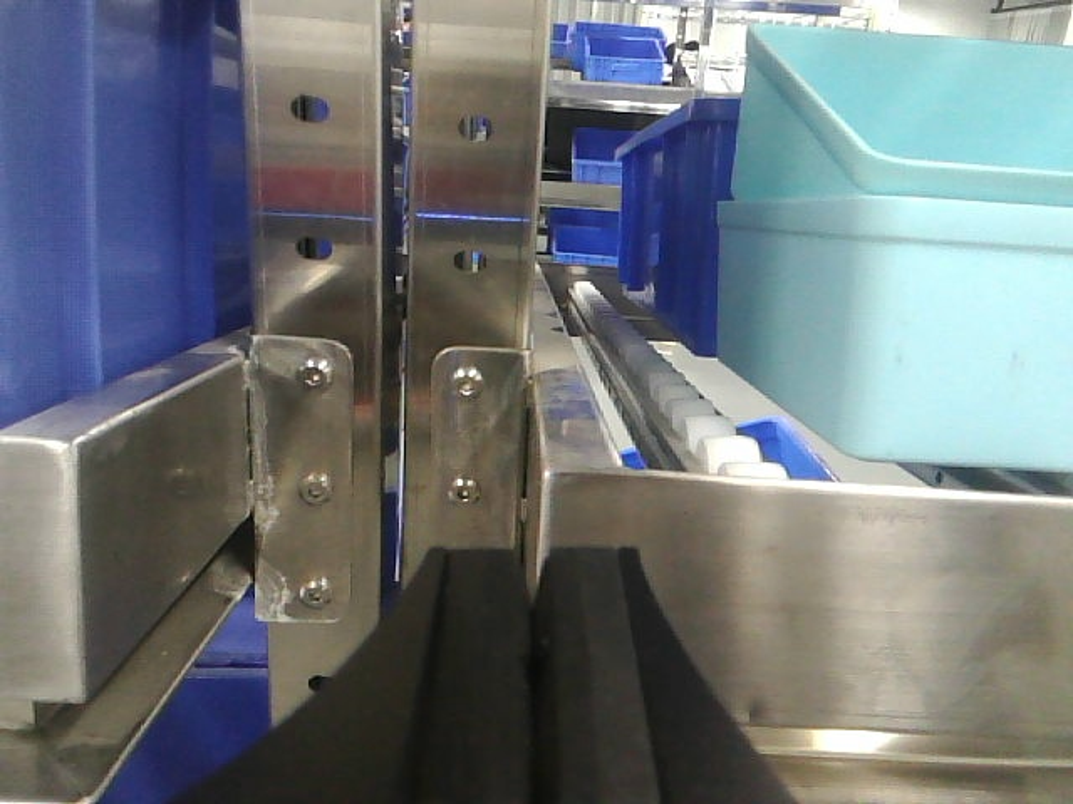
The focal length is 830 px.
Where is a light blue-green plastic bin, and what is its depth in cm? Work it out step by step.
Location: (902, 322)
Endpoints: (893, 460), (898, 198)
Span in the image = sqrt((898 - 893)**2 + (460 - 198)**2) = 262 px
True span ~ 10.8 cm
Distance = focal length * true span / span in the image = 830 * 10.8 / 262 = 34.2 cm
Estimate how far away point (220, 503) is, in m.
0.322
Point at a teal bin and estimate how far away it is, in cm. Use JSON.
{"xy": [996, 146], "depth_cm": 50.0}
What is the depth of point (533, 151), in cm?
28.3
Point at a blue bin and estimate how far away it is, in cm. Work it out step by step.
Location: (679, 159)
Endpoints: (660, 317), (680, 109)
Span in the image = sqrt((680 - 660)**2 + (317 - 109)**2) = 209 px
True span ~ 16.8 cm
Distance = focal length * true span / span in the image = 830 * 16.8 / 209 = 66.7 cm
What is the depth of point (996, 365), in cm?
32.1
